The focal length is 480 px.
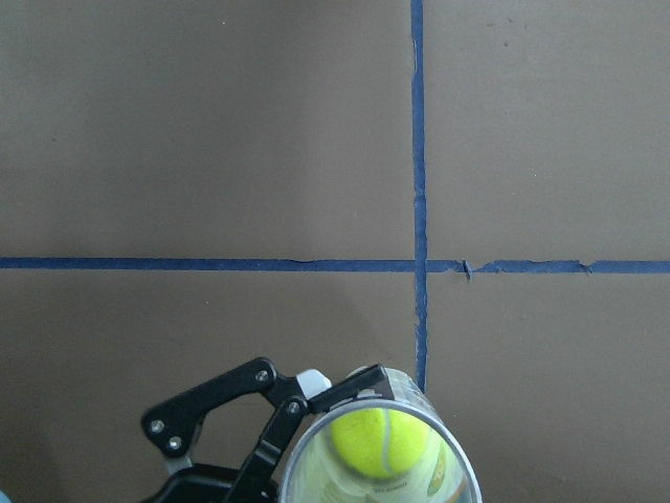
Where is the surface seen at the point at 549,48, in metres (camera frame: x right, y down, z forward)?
(0.176, -0.167, 0.401)

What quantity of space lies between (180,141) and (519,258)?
0.30 metres

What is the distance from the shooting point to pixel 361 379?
0.21m

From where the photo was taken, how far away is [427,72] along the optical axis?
407mm

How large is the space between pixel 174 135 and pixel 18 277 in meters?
0.18

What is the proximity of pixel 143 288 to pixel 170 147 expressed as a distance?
12.4 cm

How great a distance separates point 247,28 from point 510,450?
0.41 m

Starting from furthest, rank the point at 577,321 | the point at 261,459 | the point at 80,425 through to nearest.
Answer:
the point at 80,425
the point at 577,321
the point at 261,459

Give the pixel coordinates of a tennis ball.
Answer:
[379, 441]

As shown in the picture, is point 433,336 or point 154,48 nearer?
point 433,336

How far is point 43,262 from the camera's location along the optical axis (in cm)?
42.1

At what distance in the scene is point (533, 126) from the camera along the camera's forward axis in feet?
1.30

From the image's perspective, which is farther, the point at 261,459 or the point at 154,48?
the point at 154,48

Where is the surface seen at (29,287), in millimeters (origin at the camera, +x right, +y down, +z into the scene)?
(-267, 33, 420)

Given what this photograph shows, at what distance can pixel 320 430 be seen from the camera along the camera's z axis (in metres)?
0.20

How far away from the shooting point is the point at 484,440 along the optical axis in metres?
0.38

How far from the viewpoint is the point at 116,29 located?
17.08 inches

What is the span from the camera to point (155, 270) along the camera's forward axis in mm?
413
